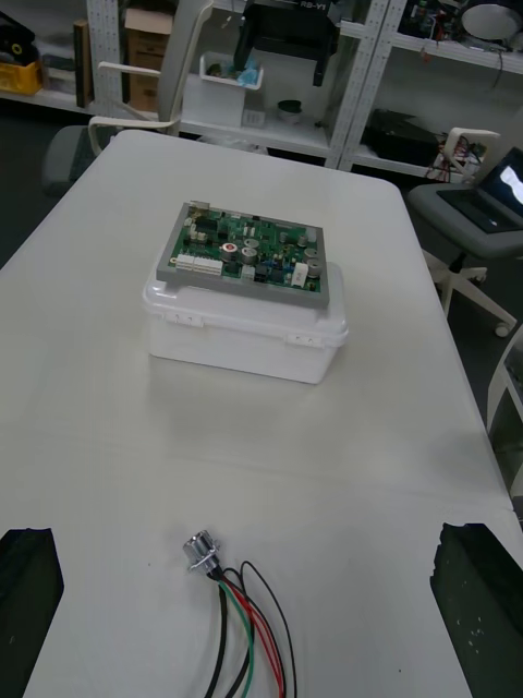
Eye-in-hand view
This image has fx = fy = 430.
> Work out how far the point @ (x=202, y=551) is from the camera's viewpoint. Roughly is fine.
409 mm
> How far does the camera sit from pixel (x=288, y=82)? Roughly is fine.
2784 mm
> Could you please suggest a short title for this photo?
Workshop table with electronic parts
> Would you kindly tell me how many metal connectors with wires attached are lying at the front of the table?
One
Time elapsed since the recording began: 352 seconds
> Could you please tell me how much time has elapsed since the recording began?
352 seconds have elapsed since the recording began.
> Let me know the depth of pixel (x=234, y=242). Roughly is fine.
531 mm
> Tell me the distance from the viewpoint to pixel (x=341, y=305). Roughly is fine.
547 mm
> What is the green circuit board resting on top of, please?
A white plastic box
